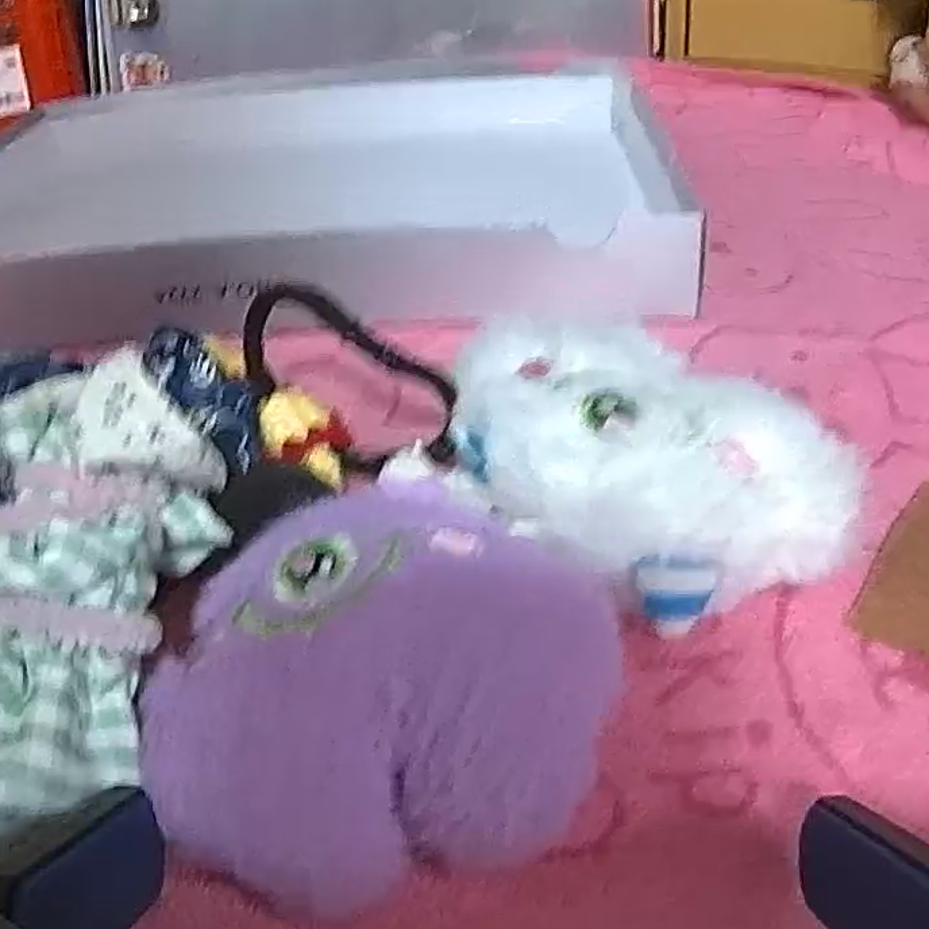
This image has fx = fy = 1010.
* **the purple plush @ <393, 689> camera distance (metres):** 0.151
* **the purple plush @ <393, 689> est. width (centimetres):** 7.1
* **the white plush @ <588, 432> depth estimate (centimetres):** 18.7
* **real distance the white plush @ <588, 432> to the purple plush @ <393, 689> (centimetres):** 6.5
